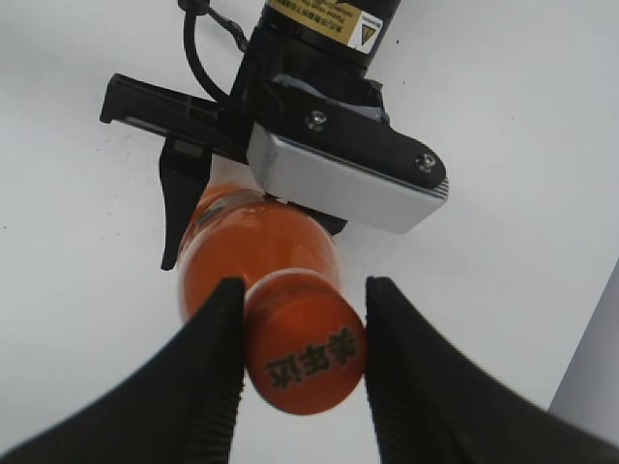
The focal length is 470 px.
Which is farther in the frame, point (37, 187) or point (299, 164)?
point (37, 187)

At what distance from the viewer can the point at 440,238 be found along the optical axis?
1.316 feet

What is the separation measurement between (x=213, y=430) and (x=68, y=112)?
0.908 ft

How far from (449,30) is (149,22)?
222 millimetres

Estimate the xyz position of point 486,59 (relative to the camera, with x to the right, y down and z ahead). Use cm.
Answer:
(14.2, -12.6, 38.6)

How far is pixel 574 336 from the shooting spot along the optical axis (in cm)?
46.1

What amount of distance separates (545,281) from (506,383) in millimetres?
102

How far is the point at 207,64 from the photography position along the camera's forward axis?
321 millimetres

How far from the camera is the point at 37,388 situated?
0.323 m

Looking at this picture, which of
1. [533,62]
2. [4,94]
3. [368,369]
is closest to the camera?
[368,369]

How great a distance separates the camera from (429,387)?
73 mm

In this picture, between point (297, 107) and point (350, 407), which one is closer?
point (297, 107)

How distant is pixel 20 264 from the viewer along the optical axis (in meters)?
0.307

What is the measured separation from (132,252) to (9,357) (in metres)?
0.103

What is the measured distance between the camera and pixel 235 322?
0.100 metres

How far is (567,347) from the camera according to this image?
18.14 inches

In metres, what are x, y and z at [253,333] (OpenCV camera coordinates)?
(-0.013, 0.028, 0.111)

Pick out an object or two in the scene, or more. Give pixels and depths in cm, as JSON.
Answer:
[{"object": "orange cap", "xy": [304, 354], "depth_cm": 10.9}]
